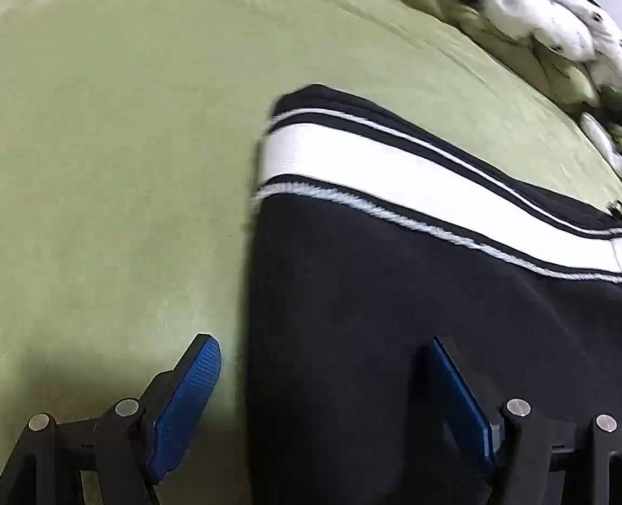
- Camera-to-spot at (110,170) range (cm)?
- ~13.0 cm
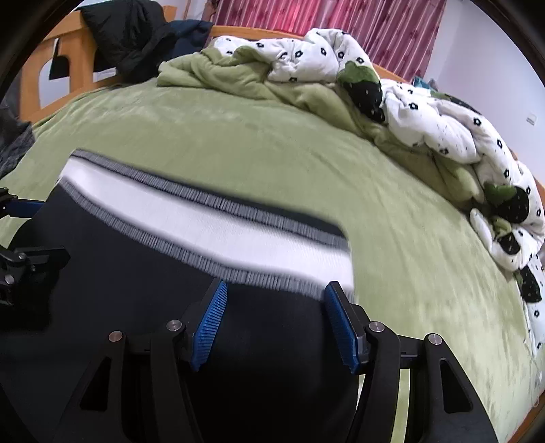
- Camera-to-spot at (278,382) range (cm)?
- ~8.9 cm
